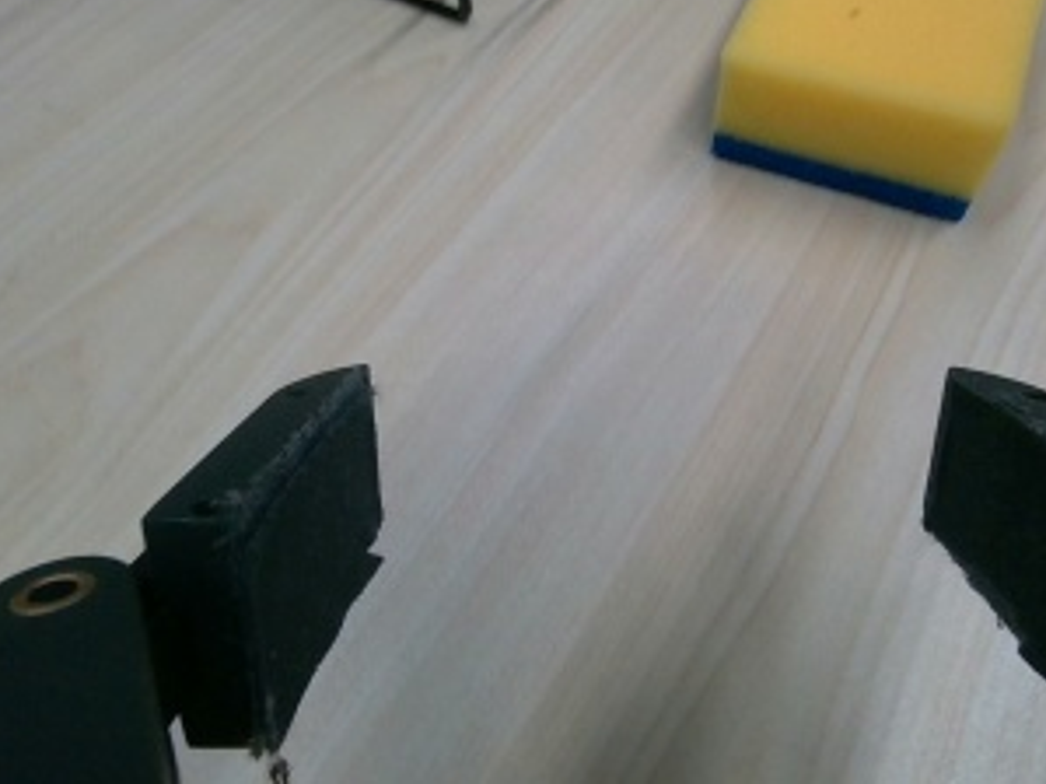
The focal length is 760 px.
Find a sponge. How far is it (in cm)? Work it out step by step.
Position in the image: (886, 50)
Edges: (735, 23), (1022, 88)
Apparent size = sqrt((1022 - 735)**2 + (88 - 23)**2) = 294 px
Actual size ~ 6.9 cm
Depth = focal length * actual size / apparent size = 760 * 6.9 / 294 = 17.8 cm
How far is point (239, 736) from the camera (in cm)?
6.9
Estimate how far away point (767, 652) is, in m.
0.147
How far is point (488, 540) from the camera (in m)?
0.161
